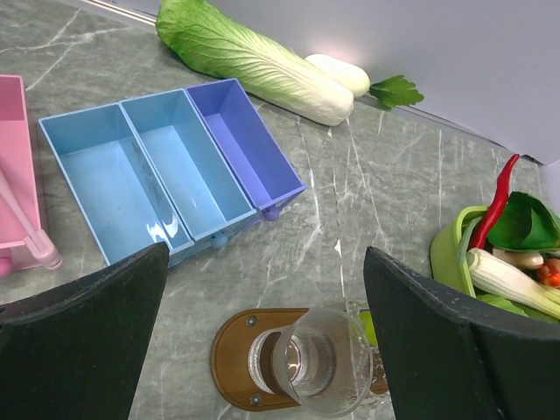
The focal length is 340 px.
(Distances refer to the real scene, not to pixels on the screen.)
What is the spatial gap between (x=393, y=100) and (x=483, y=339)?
2.104 feet

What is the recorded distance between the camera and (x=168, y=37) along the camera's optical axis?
0.440 m

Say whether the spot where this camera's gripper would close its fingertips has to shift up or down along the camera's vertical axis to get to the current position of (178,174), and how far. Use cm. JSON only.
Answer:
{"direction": "up", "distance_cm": 6.4}

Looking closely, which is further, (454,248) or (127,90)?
(454,248)

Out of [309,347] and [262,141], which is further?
[262,141]

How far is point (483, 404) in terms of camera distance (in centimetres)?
6.5

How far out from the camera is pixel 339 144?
565mm

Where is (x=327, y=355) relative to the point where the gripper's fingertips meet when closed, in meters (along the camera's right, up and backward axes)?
(0.052, -0.117, -0.171)

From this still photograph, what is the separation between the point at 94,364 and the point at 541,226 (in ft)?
1.933

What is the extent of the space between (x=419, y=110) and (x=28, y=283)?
0.714 m

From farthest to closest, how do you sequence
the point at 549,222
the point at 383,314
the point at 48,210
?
the point at 549,222 → the point at 48,210 → the point at 383,314

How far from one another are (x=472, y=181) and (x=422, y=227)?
0.203 meters

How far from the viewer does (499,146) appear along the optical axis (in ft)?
2.607

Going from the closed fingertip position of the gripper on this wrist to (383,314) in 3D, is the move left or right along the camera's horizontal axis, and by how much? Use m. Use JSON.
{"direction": "right", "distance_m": 0.042}

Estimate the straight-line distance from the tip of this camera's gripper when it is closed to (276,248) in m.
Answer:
0.297

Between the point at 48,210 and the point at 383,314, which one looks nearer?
the point at 383,314

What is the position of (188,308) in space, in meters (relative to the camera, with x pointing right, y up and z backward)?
(-0.099, -0.105, -0.373)

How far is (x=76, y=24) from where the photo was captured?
17.51 inches

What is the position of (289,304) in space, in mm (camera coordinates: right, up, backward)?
(13, -114, -424)

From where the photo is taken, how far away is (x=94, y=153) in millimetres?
387

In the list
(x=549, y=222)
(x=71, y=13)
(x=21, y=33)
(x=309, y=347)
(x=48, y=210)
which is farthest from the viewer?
(x=549, y=222)

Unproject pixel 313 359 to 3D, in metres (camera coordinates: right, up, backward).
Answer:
(0.033, -0.138, -0.322)

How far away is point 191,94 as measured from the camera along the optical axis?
40.7 centimetres

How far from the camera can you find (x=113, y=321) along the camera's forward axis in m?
0.101

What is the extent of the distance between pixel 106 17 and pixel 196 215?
313 millimetres

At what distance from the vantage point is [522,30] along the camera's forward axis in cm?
53.8

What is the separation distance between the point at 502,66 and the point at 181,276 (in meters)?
0.647
